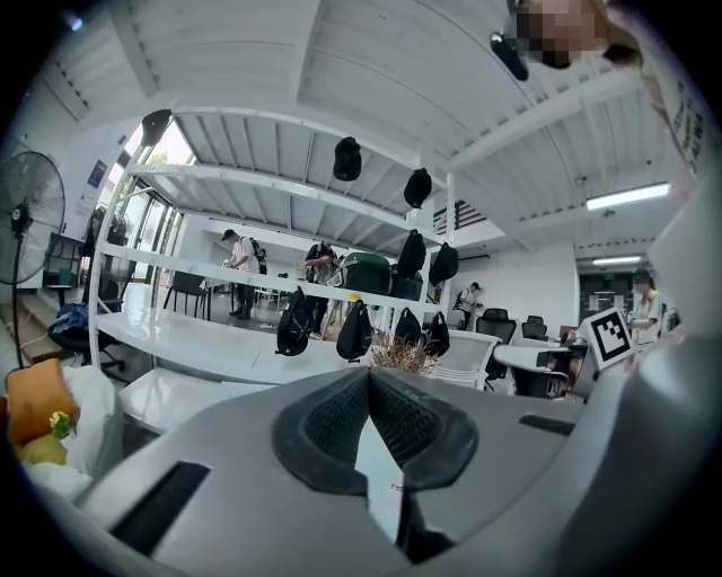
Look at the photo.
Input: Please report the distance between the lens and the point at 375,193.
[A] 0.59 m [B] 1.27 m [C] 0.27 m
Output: [B]
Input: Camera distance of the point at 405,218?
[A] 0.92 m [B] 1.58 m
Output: [B]
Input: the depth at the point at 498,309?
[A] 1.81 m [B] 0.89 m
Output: [A]
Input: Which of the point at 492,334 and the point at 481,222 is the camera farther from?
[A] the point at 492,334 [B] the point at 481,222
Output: [B]
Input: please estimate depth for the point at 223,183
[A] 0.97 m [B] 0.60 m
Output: [B]
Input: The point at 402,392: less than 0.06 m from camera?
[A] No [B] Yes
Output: [A]
